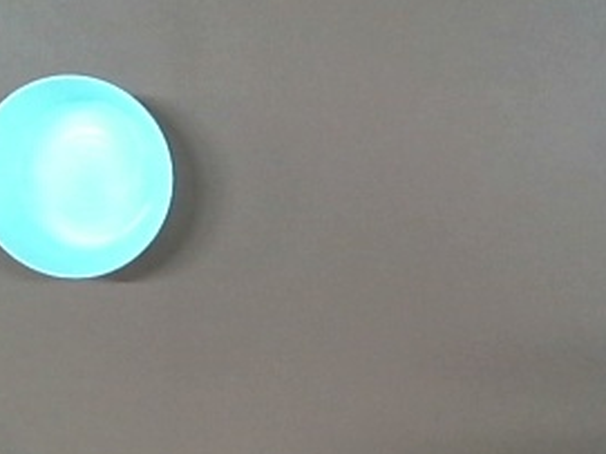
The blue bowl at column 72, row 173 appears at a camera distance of 549 millimeters.
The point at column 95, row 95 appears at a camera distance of 523 millimeters.
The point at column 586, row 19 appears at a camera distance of 550 millimeters.
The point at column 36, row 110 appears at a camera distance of 529 millimeters.
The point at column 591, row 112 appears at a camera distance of 555 millimeters.
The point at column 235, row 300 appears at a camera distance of 560 millimeters.
